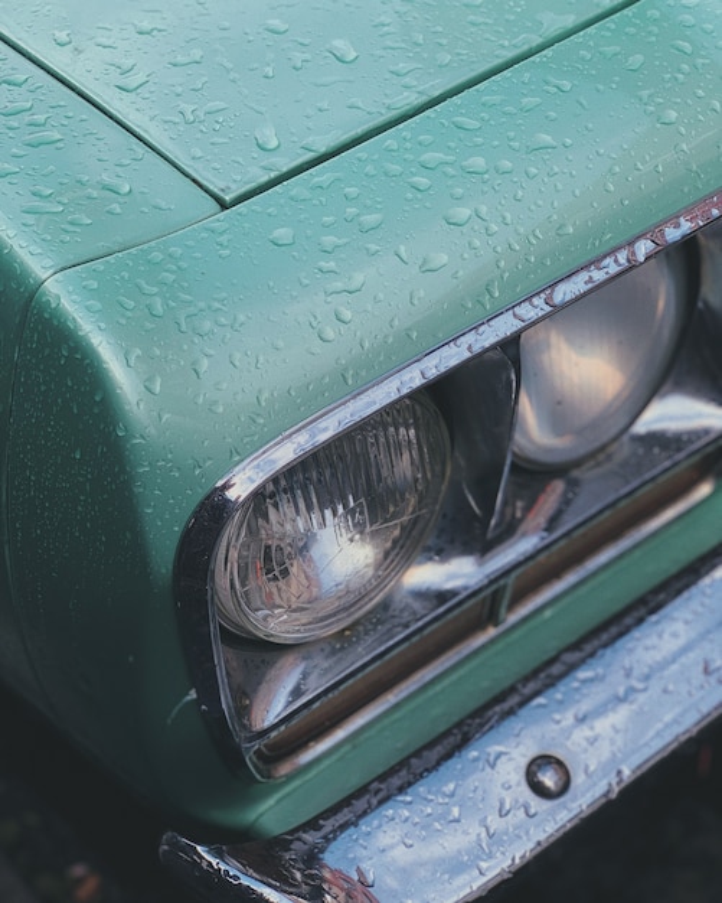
**Question:** How far is the outer headlight lens near <333, 527> away from point <281, 600>, in inches?
**Answer:** Around 1.7 in

**Question:** So how far away from us is the outer headlight lens near <333, 527> in this picture, in inches?
**Answer:** Around 38.6 in

**Question:** Where along the depth axis is point <281, 600>, counting from the camera, in inches?
**Answer:** Around 38.8 in

